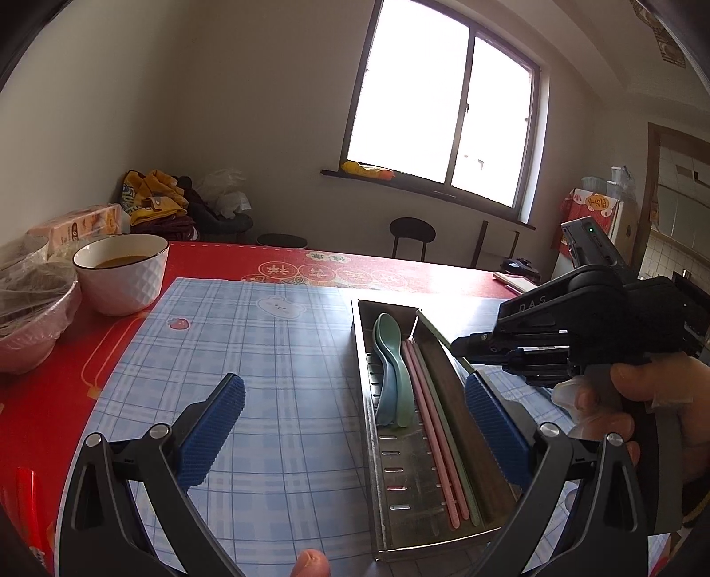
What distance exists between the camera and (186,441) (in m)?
0.060

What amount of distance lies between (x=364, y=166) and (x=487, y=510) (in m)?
1.372

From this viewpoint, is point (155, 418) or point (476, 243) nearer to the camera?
point (155, 418)

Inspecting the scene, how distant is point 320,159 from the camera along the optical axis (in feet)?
3.849

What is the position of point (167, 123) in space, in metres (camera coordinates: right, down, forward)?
(-0.818, -0.760, 0.821)

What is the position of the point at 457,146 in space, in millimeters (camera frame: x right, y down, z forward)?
(645, -922, 1422)

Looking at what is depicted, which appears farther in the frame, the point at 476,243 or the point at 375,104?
the point at 476,243

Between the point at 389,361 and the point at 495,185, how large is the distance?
1868mm

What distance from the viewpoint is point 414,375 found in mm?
268

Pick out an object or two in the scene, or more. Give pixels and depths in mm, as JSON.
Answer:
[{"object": "long perforated stainless-steel tray", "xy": [368, 400], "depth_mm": 180}]

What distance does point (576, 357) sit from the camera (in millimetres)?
123

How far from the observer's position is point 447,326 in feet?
1.306

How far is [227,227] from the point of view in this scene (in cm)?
92.7

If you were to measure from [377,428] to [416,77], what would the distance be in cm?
172.8

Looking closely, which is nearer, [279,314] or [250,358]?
[250,358]

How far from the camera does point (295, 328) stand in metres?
0.320

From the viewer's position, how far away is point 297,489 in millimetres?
142

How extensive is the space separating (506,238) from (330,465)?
188.6 cm
